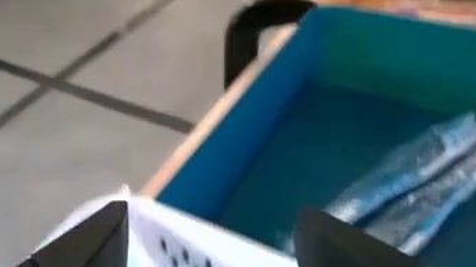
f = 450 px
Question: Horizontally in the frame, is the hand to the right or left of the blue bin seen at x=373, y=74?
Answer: left

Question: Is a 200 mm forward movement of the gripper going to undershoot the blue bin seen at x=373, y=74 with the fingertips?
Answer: yes

